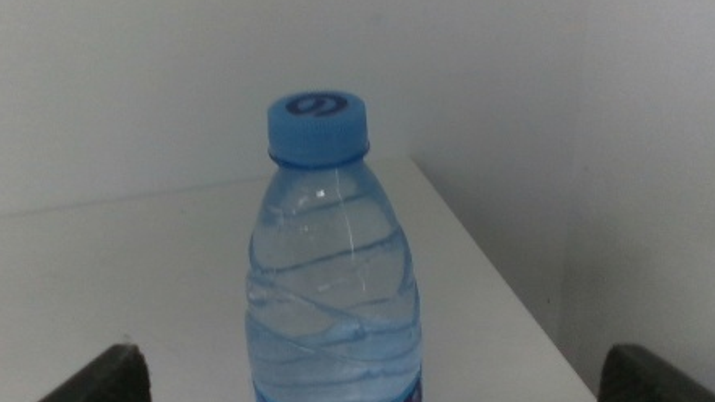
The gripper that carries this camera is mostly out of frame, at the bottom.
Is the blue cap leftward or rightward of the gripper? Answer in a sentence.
Relative to my fingers, the blue cap is on my left.
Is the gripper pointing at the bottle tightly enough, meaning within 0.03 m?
no
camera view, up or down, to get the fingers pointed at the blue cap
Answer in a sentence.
As shown by the wrist cam, the gripper reaches the blue cap in aim by moving up.
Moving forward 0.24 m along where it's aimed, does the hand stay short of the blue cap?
no
